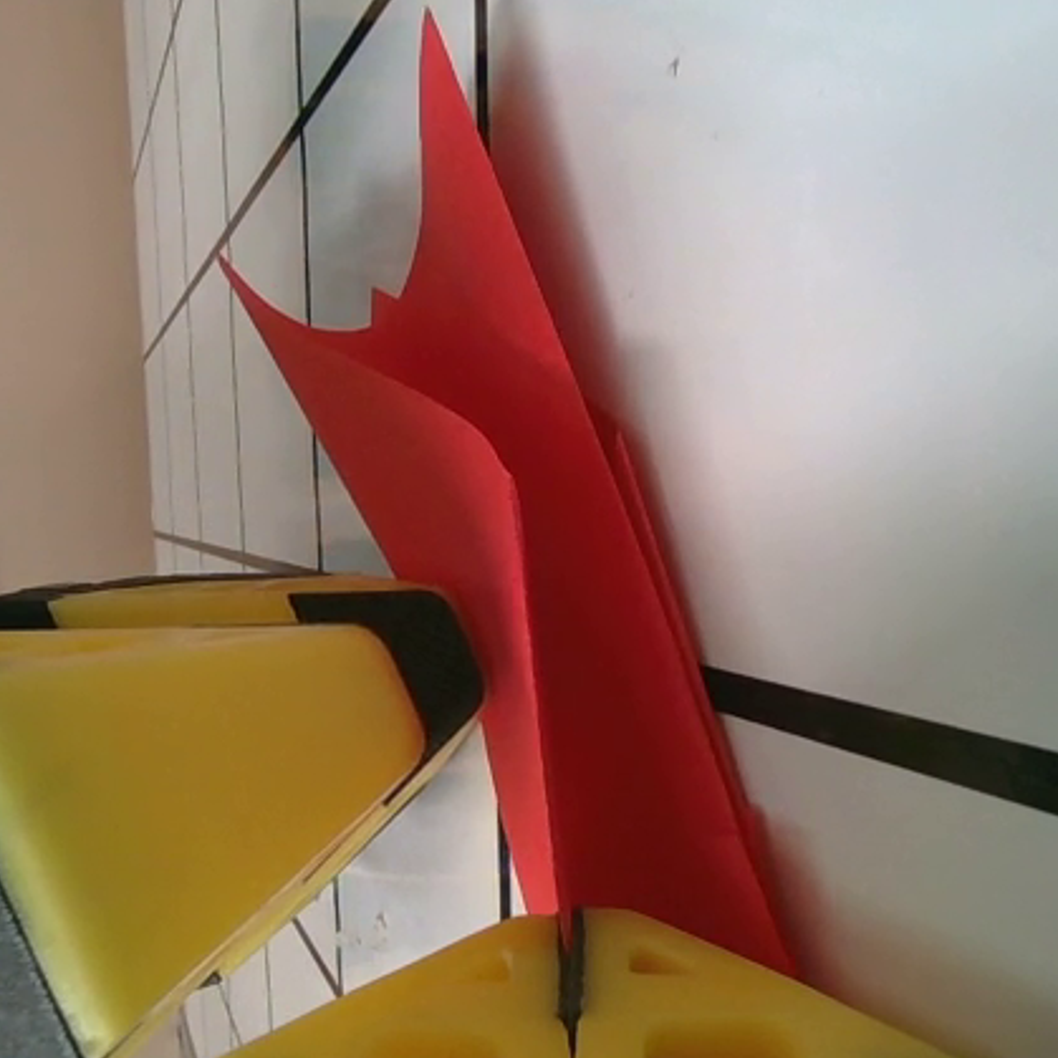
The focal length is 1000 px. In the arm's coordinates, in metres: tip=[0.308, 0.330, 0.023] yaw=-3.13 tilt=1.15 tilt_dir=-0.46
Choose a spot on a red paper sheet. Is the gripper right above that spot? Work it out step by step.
Red paper sheet: pixel (498, 496)
Where the gripper would land: (694, 943)
Error right in the picture ≈ -0.016 m
Error up in the picture ≈ 0.045 m
Picture right, in the arm's axes = (cos(yaw), sin(yaw)) = (cos(-3.13), sin(-3.13)) = (-1.000, -0.012)
Picture up, in the arm's axes = (-sin(yaw), cos(yaw)) = (0.012, -1.000)
Move = error right · picture right + error up · picture up = -0.016 · (-1.000, -0.012) + 0.045 · (0.012, -1.000) = (0.017, -0.045) m
Goal = tip + move = (0.308, 0.330) + (0.017, -0.045) = (0.325, 0.285) m
Length of the move = √(0.017² + (-0.045)²) = 0.048 m
Lined up (within 0.02 m)? 0.048 ≥ 0.02, so no
